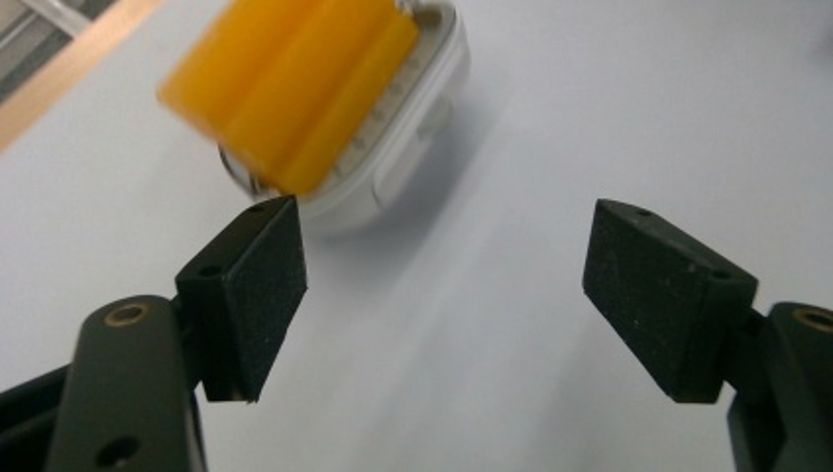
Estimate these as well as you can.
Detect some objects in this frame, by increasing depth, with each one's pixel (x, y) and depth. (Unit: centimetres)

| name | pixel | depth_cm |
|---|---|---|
| yellow block | [283, 87] | 17.3 |
| white plastic container | [397, 134] | 18.9 |

